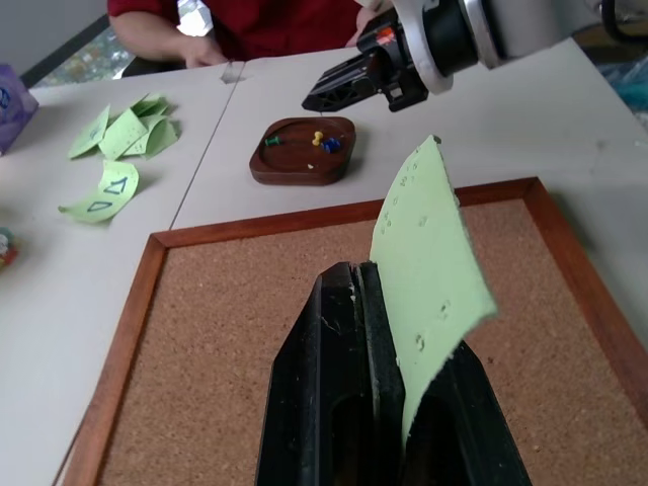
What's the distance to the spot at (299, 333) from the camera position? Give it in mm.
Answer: 73 mm
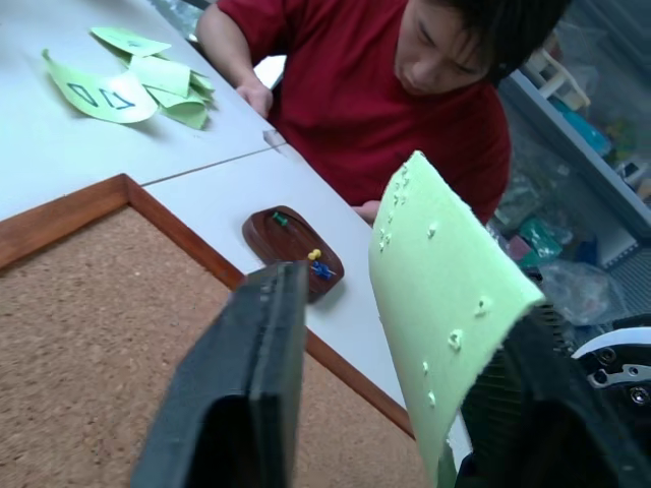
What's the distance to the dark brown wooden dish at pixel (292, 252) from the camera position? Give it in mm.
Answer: 336 mm
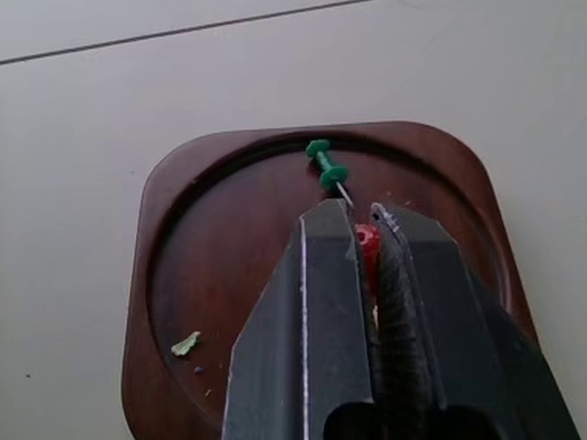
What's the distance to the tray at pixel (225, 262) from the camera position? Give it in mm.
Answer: 145 mm
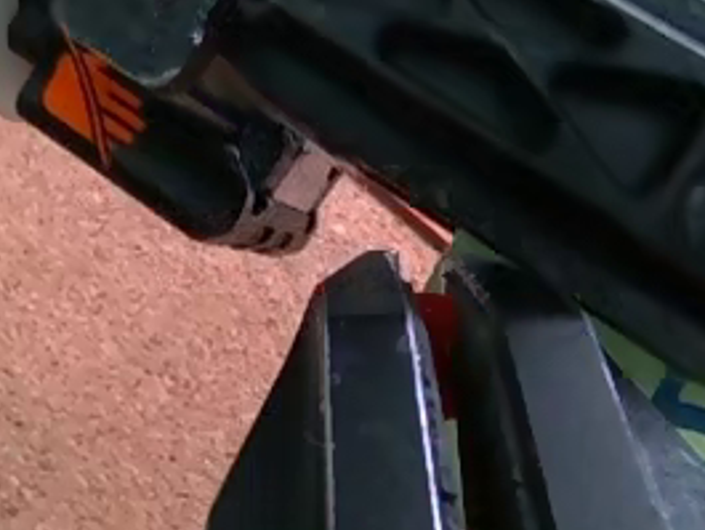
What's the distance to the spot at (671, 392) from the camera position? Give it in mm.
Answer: 95 mm
